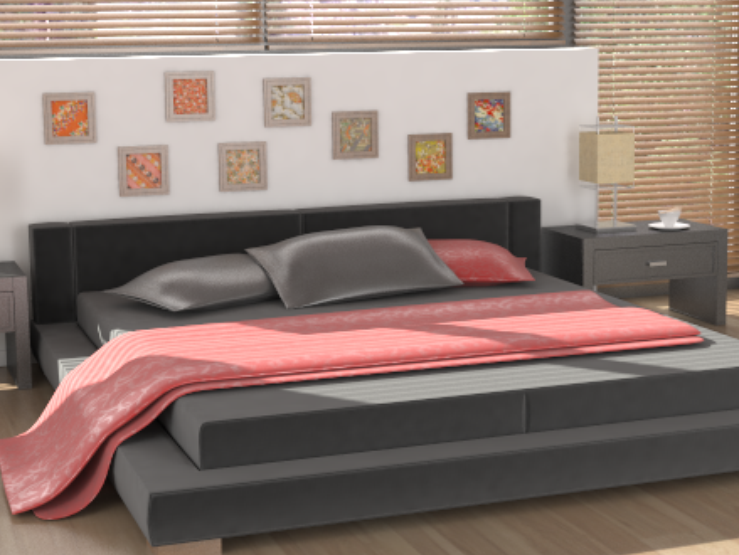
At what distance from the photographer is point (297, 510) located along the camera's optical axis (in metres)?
3.79

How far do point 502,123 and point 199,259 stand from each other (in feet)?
5.43

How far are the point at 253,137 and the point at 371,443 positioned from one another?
2413 mm

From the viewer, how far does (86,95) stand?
5.87 metres

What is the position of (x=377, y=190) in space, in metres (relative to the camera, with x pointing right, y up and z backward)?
(0.04, 0.37, -6.35)

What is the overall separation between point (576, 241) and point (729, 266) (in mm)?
1397

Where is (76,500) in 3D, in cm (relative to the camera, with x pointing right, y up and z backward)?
(-80, -61, -412)

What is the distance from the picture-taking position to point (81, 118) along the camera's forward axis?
5886 mm

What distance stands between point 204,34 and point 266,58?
1.13 ft

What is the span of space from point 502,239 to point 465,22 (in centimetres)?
103

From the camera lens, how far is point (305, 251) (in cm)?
553

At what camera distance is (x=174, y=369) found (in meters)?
4.25

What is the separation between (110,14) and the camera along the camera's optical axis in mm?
6150

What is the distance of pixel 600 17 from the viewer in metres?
6.89

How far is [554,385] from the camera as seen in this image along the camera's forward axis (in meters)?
4.17

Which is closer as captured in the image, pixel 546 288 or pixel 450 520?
pixel 450 520

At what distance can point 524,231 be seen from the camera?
6403mm

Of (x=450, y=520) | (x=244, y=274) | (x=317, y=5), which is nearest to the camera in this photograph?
(x=450, y=520)

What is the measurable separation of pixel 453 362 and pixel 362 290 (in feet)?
3.70

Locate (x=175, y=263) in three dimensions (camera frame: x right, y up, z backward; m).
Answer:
(-0.71, 0.05, -5.48)

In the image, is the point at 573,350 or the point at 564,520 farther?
the point at 573,350

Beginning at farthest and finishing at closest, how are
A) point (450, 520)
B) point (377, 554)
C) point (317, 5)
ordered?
point (317, 5) → point (450, 520) → point (377, 554)

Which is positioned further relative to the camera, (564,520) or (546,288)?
(546,288)
